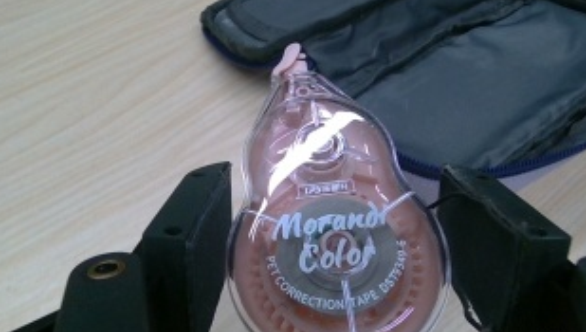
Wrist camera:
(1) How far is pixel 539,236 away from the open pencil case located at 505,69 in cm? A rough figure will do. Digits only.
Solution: 21
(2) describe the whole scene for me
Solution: a pink correction tape in a clear shell sits between two black gripper fingers, with "morandi color" written on it in white. behind it is a dark fabric case with a blue zipper edge, lying open. everything is over a light wood-grain surface.
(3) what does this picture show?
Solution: a pink correction tape dispenser between two black gripper fingers, with an open dark fabric case behind it on a light wood-look surface.
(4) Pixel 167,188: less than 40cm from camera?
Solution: yes
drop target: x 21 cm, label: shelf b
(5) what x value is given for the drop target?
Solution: 21 cm
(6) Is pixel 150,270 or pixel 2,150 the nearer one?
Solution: pixel 150,270
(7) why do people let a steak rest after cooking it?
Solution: resting helps the meat hold on to its juices when you cut it.
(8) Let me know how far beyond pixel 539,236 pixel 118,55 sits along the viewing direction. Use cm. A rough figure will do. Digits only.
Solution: 21
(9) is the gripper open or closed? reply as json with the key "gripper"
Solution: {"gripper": "open"}
